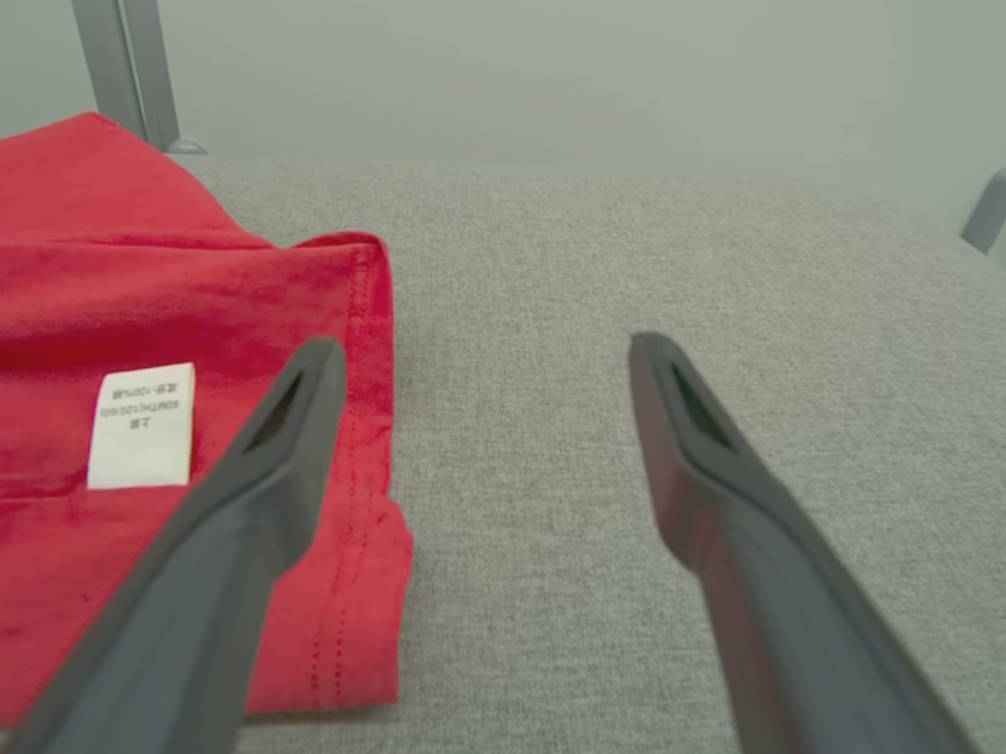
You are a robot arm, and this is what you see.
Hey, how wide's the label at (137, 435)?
About 1.0 inches
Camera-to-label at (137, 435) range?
About 7.3 inches
